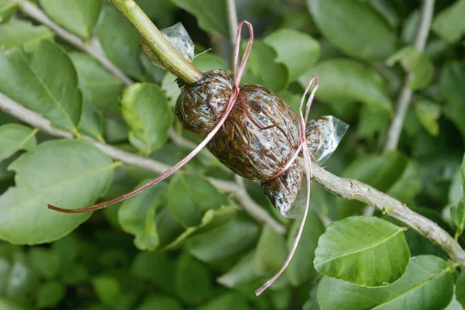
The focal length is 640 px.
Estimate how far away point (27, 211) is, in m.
0.513
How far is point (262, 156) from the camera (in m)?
0.409
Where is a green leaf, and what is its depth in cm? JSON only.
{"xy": [363, 251], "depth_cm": 44.4}
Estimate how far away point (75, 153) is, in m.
0.535
